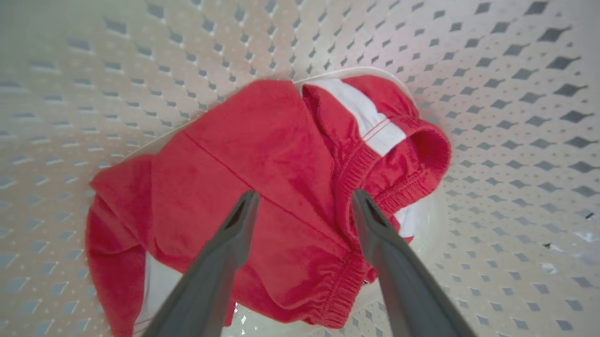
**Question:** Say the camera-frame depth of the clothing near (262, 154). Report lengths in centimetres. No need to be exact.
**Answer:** Somewhere near 15 cm.

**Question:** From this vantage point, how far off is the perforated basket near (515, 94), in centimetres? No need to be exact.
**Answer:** It's roughly 11 cm from the lens.

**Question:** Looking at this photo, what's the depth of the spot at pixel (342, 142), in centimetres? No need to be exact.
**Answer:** The spot at pixel (342, 142) sits about 15 cm away.

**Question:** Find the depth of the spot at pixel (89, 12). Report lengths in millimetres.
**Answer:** Approximately 66 mm.

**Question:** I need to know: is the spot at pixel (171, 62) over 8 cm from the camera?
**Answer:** yep

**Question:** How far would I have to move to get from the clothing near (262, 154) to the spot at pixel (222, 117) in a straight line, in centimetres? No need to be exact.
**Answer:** 4 cm

